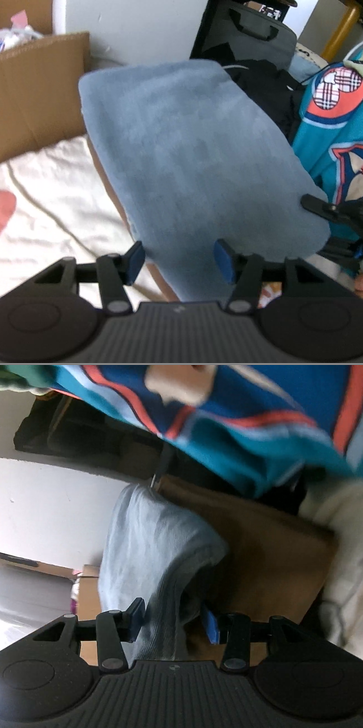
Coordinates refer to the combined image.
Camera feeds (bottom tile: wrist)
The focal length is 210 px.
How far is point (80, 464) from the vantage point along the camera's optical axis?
1.337ft

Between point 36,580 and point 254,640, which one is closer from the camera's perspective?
point 254,640

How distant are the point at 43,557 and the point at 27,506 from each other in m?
0.127

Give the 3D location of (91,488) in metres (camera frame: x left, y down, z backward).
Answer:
(0.183, -0.121, -0.388)

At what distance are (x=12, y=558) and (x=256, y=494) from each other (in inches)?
35.64

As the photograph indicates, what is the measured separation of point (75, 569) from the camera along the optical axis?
0.445 meters

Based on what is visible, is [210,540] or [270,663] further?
[210,540]

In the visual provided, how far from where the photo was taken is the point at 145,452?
551mm

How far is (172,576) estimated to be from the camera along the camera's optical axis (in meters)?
0.120

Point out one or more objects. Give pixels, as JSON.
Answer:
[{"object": "brown cardboard board", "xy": [267, 558]}]

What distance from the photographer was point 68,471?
0.359 metres

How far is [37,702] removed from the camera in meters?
0.031

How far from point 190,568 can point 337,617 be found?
0.424 ft

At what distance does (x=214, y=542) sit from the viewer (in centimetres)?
12.8

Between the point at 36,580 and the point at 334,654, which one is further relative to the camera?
the point at 36,580

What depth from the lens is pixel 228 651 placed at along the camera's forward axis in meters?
0.063

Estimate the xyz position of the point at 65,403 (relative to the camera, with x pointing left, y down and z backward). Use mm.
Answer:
(284, -360, -366)

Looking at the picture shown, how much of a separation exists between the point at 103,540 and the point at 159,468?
19.7cm
